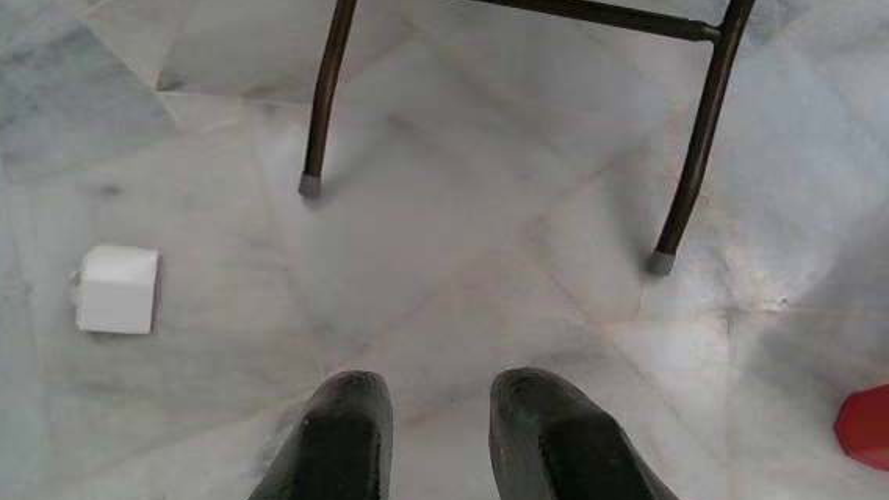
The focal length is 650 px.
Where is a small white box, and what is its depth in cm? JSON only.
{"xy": [116, 289], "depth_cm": 74.6}
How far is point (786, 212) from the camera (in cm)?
72.2
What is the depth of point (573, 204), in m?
0.745
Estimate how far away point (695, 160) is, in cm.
64.5
